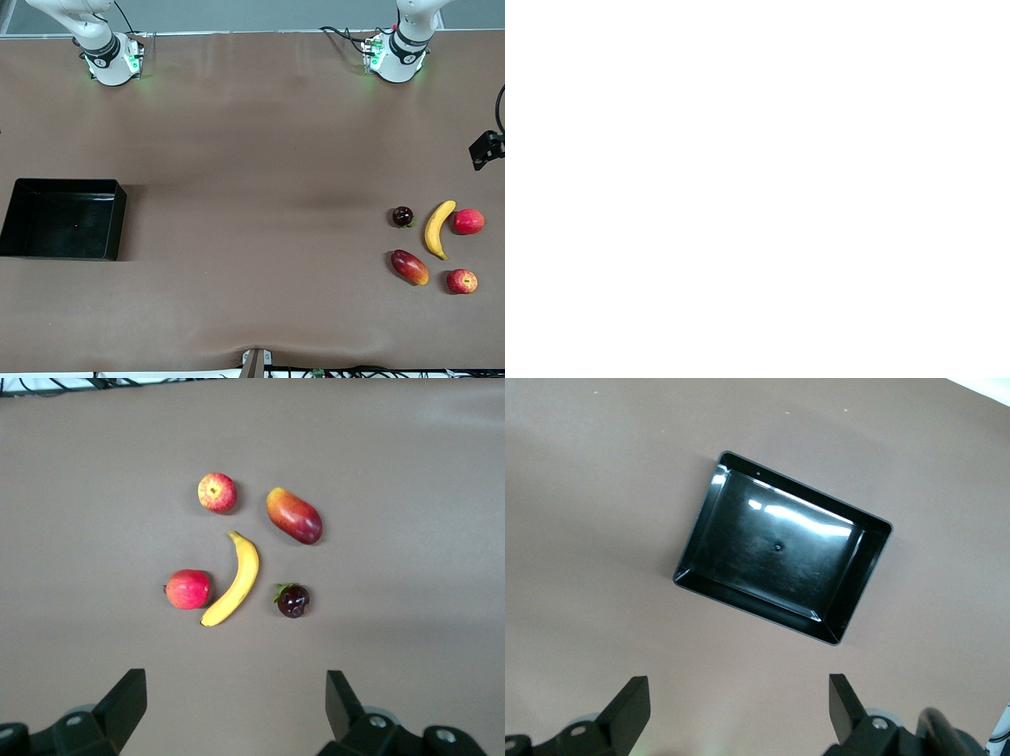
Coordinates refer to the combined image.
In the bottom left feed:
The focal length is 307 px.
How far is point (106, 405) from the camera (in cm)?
62.2
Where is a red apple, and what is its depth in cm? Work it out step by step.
Location: (217, 492)
Opposite edges: (216, 472), (216, 512)
Apparent span = 512 - 472 = 40 px
Physical span ≈ 6.9 cm
Distance = focal length · physical span / apparent span = 307 · 6.9 / 40 = 53.0 cm
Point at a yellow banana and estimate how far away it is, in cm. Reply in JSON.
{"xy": [237, 582], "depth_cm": 56.6}
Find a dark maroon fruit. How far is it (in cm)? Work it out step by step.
Location: (292, 601)
Opposite edges: (274, 600), (309, 600)
Apparent span = 309 - 274 = 35 px
Physical span ≈ 6.4 cm
Distance = focal length · physical span / apparent span = 307 · 6.4 / 35 = 56.1 cm
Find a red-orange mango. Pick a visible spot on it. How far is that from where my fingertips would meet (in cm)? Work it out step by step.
Where the fingertips would meet: pixel (235, 686), depth ≈ 16.4 cm
Red-orange mango: pixel (293, 514), depth ≈ 52.7 cm
Forward = object depth - fingertip depth = 52.7 - 16.4 = 36.3 cm
Right of the fingertips ≈ 7.7 cm
Down from the fingertips ≈ -15.8 cm
Total distance = √(forward² + right² + down²) = √(36.3² + 7.7² + (-15.8)²) = 40.3 cm
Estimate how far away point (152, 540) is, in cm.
62.1
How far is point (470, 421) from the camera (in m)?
0.536
